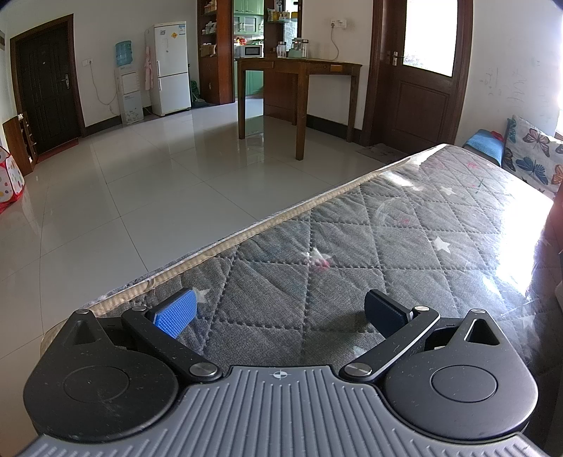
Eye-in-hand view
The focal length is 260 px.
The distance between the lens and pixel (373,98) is 2.03 metres.
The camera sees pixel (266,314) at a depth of 0.15 metres.
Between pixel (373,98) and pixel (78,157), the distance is 3.19 metres.
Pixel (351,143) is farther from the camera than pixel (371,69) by 0.44 metres.
